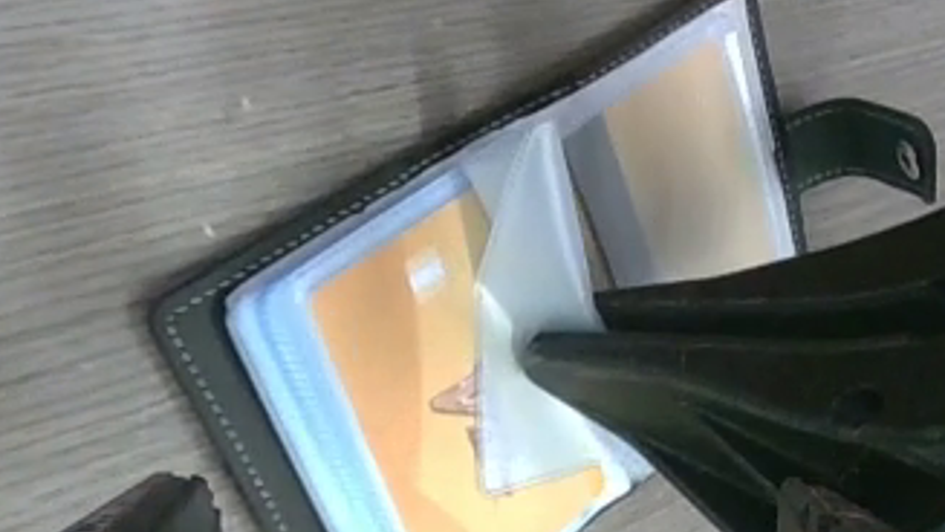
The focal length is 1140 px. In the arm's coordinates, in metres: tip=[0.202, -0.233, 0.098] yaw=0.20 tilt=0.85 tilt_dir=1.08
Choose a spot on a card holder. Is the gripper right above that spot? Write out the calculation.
Card holder: at (645, 172)
Where the gripper would land: (249, 379)
Offset right in the picture ≈ 0.095 m
Offset up in the picture ≈ 0.033 m
Picture right, in the arm's axes = (cos(yaw), sin(yaw)) = (cos(0.20), sin(0.20)) = (0.980, 0.199)
Picture up, in the arm's axes = (-sin(yaw), cos(yaw)) = (-0.199, 0.980)
Move = offset right * picture right + offset up * picture up = 0.095 * (0.980, 0.199) + 0.033 * (-0.199, 0.980) = (0.087, 0.051) m
Goal = tip + move = (0.202, -0.233) + (0.087, 0.051) = (0.289, -0.182) m
Length of the move = sqrt(0.087^2 + 0.051^2) = 0.101 m
Lined up (within 0.02 m)? 0.101 >= 0.02, so no
